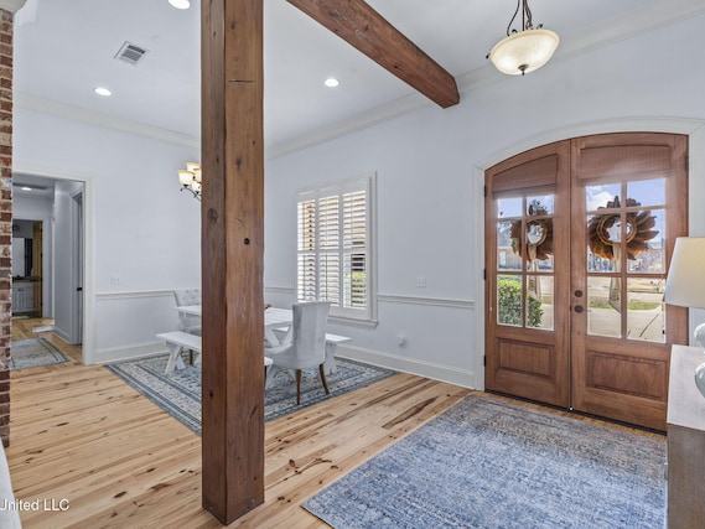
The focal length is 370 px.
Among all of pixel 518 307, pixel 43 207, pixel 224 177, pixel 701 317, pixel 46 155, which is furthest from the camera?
pixel 43 207

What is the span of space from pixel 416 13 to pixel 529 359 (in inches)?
115

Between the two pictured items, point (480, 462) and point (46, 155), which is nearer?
point (480, 462)

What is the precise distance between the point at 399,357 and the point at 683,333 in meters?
2.47

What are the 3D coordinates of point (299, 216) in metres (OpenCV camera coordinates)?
(-0.77, -0.70, 5.42)

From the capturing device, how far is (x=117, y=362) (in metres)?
4.61

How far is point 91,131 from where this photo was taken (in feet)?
14.8

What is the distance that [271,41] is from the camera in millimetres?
3057

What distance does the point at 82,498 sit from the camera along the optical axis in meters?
1.98

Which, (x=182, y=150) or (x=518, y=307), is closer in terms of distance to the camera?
(x=518, y=307)

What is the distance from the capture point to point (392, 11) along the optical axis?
2.67 metres

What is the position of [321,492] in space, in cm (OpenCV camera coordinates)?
(-17, 123, 201)

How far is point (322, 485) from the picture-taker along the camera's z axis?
2.08 meters

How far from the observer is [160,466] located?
90.0 inches

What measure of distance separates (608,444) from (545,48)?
2.54 meters

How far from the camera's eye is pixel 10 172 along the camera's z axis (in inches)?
96.5

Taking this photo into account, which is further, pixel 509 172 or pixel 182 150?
pixel 182 150

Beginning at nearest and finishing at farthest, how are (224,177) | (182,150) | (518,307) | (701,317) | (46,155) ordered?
(224,177)
(701,317)
(518,307)
(46,155)
(182,150)

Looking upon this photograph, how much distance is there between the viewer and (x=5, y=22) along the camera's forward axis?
7.97 feet

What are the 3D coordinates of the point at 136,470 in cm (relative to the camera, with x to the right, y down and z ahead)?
(-129, 123, 225)

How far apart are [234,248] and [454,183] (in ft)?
8.56

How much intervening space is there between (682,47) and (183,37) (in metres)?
3.70

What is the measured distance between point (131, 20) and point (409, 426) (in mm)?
3679
